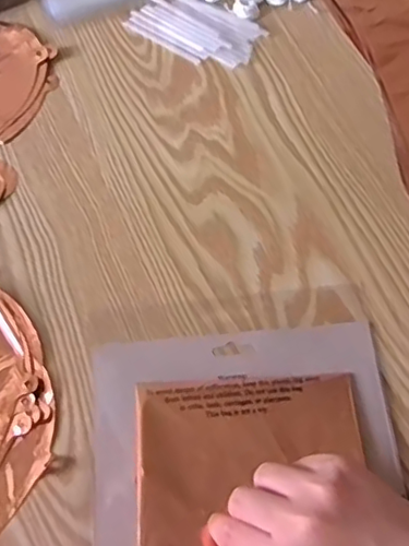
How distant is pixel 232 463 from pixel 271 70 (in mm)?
330

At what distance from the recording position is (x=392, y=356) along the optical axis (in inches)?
17.42

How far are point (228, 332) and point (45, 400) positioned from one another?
0.441ft

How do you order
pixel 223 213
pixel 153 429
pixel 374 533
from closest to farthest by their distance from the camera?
pixel 374 533, pixel 153 429, pixel 223 213

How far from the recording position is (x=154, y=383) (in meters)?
0.427

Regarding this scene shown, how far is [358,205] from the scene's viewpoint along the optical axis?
492 mm

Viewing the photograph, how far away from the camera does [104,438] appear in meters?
0.413

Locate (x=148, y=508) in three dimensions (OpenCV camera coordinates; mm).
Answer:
(-34, 144, 385)

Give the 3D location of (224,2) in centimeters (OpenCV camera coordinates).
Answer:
(1.7, -23.9, 56.2)

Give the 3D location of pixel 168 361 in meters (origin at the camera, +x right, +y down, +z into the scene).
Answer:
(-0.025, 0.062, 0.439)

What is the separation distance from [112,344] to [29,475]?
0.102 meters

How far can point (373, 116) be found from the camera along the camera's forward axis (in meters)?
0.524

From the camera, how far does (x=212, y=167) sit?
504 millimetres

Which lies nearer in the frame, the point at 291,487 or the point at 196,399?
the point at 291,487

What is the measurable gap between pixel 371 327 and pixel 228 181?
0.512 feet

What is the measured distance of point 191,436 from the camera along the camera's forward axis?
15.96 inches

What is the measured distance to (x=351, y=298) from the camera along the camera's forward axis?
18.09 inches

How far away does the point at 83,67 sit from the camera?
544mm

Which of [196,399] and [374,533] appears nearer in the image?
[374,533]

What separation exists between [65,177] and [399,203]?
0.261 metres

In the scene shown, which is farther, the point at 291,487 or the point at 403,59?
the point at 403,59

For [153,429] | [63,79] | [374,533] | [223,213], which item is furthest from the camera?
[63,79]

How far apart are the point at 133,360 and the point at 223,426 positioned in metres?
0.078
